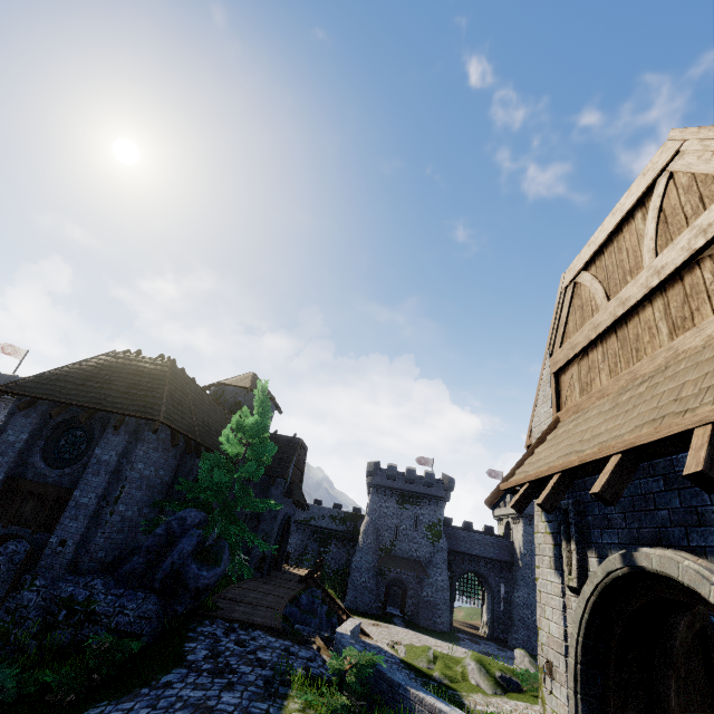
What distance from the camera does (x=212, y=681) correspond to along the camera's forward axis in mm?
8344

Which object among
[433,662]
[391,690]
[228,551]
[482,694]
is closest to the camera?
[391,690]

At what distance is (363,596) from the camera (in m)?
41.8

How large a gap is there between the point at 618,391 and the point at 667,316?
115cm

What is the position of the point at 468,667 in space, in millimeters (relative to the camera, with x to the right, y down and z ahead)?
(5850, 16373, 18812)

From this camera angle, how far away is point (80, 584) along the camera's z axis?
1139 cm

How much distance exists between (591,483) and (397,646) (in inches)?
1274

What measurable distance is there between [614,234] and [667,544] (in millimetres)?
4667

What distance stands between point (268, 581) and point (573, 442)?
21.6 m

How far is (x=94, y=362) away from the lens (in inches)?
641

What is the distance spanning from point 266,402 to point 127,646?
10389 mm

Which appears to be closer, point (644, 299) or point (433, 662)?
point (644, 299)

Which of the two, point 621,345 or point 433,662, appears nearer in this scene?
point 621,345

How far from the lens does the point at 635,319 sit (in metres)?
5.09

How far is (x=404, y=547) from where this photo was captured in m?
45.0

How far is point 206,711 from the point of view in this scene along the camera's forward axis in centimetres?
705

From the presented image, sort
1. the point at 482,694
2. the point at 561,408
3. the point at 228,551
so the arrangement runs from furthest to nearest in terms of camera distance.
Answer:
the point at 482,694 > the point at 228,551 > the point at 561,408

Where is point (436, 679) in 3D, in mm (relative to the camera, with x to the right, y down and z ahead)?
(3854, 15606, 17250)

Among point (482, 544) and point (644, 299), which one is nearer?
point (644, 299)

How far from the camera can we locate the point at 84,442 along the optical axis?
46.0 feet

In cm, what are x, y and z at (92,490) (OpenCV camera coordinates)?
(-939, 473, 1266)

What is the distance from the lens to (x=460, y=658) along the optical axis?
2056 cm

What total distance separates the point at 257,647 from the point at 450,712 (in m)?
5.98
